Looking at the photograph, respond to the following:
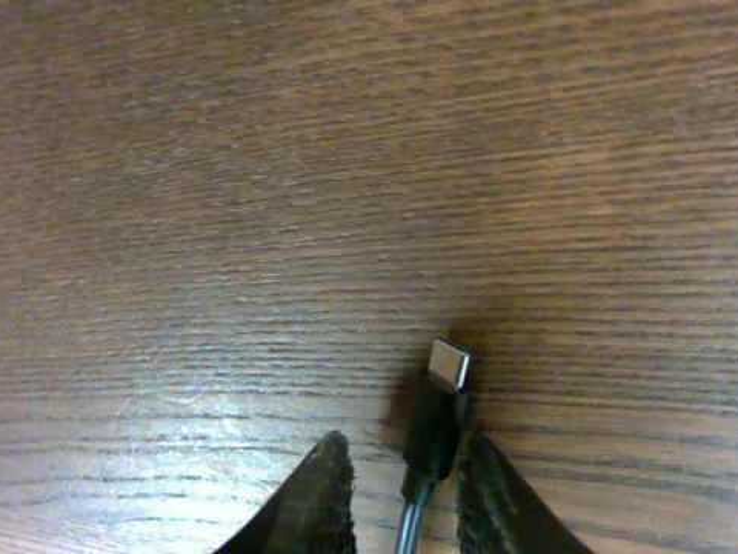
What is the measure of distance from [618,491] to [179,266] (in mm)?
107

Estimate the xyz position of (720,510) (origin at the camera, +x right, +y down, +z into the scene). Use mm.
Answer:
(65, 43, 86)

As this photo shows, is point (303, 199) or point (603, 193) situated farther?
point (303, 199)

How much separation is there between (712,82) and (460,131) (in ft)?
0.138

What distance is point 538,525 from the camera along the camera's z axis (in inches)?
2.33

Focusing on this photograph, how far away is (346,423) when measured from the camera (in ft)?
0.368

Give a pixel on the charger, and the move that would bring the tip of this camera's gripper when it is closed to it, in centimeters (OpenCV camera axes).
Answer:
[443, 383], offset (0.6, -1.4, -0.1)

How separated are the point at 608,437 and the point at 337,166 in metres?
0.075

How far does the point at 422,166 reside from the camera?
0.096 m

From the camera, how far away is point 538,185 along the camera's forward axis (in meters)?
0.088

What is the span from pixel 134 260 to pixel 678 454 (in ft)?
0.413

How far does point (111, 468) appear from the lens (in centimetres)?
14.3

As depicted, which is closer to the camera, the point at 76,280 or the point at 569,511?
the point at 569,511

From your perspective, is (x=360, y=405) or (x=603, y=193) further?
(x=360, y=405)

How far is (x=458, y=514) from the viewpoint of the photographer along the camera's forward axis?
101 millimetres

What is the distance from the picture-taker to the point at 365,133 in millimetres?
99

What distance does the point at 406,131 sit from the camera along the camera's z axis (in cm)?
9.6

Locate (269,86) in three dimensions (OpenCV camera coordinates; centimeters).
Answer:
(-2.0, -3.9, 10.5)
